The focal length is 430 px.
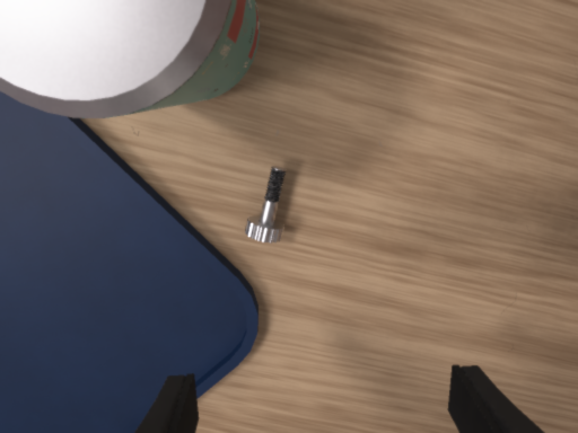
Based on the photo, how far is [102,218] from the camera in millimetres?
220

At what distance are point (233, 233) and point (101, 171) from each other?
2.88 inches

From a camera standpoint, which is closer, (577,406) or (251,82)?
(251,82)

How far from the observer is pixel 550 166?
0.220 m

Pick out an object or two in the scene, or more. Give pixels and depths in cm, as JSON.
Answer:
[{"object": "bolt", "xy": [265, 221], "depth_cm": 21.2}, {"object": "can", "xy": [123, 53], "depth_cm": 8.7}]

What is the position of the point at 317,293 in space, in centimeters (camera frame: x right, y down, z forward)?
(1.6, 4.3, 23.9)

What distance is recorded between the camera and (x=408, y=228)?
0.229 metres

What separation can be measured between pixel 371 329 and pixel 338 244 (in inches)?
2.26

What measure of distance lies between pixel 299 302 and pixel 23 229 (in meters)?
0.151

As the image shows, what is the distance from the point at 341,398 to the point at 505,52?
8.29 inches

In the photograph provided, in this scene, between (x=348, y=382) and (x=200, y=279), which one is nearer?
(x=200, y=279)

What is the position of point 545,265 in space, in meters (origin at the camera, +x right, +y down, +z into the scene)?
(0.143, 0.027, 0.237)

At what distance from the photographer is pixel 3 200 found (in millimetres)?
216

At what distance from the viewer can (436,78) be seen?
0.206m

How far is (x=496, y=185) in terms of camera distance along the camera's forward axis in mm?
223

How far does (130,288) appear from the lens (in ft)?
0.761

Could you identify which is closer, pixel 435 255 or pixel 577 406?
pixel 435 255

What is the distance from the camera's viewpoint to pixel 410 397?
0.261 m
